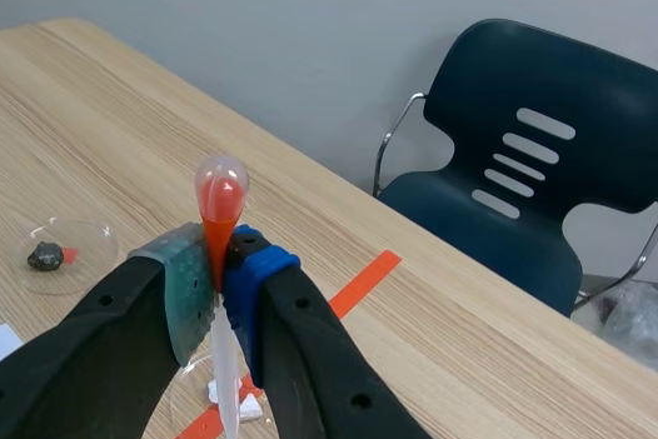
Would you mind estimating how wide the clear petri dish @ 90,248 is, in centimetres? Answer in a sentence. The span of the clear petri dish @ 90,248 from edge to edge is 8.9 centimetres.
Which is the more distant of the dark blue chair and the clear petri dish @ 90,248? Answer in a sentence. Of the dark blue chair and the clear petri dish @ 90,248, the one sitting further away is the dark blue chair.
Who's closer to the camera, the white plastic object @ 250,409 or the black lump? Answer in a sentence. In this photo, of the white plastic object @ 250,409 and the black lump, the one closer to the camera is the white plastic object.
